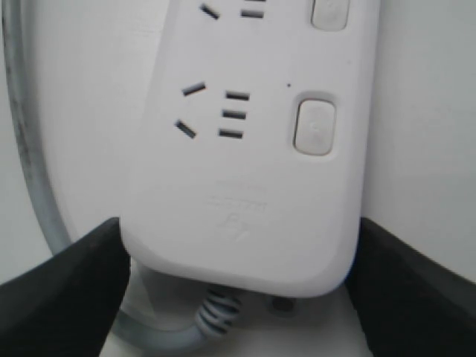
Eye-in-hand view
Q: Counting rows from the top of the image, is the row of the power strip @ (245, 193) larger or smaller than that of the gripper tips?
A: Smaller.
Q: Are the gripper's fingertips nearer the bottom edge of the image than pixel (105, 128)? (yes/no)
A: Yes.
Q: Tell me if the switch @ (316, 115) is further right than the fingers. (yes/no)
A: Yes.
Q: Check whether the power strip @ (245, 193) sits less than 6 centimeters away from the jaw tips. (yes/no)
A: Yes.
